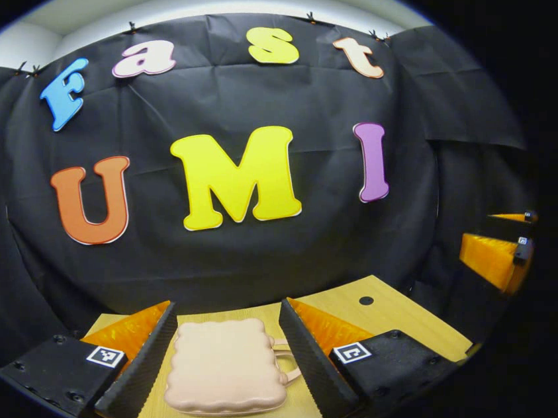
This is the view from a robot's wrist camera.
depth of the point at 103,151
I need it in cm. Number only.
43.1
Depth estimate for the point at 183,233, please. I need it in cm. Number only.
52.5
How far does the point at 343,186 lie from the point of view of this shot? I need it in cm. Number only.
64.0
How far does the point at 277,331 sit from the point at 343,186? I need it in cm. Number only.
53.0
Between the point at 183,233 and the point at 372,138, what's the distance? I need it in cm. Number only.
70.9
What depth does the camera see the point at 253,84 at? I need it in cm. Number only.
53.4
